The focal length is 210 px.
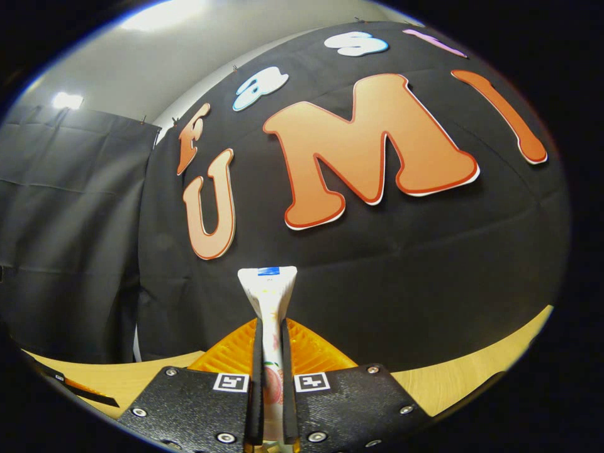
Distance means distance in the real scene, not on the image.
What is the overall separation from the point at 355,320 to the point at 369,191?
240 mm

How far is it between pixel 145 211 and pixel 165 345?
0.625 metres

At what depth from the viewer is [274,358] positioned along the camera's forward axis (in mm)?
83

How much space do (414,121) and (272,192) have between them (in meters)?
0.312

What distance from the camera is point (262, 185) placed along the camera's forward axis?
15.93 inches

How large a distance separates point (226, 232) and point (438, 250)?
43.1 cm

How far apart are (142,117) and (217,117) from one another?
37.98 inches

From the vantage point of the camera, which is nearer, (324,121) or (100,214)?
(324,121)

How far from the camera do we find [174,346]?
495 millimetres

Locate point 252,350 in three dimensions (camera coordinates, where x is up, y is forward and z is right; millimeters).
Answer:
(-74, 85, -23)

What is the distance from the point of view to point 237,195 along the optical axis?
440mm

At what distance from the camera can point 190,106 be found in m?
0.766

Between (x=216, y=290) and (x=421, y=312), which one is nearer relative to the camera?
(x=421, y=312)

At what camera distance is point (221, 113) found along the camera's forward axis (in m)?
0.545

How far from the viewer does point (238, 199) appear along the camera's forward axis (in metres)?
0.436

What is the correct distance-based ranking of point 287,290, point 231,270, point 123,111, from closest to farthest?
1. point 287,290
2. point 231,270
3. point 123,111

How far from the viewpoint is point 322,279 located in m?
0.335

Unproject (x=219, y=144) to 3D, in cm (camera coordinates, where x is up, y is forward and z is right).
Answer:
(27.7, 51.1, -23.0)

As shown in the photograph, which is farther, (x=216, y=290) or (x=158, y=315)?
(x=158, y=315)

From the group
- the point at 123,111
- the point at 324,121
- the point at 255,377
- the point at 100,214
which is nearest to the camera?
the point at 255,377

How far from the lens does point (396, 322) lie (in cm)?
27.1

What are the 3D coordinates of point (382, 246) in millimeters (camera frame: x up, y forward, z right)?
(-34, 291, 125)

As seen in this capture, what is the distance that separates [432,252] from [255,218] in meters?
0.337
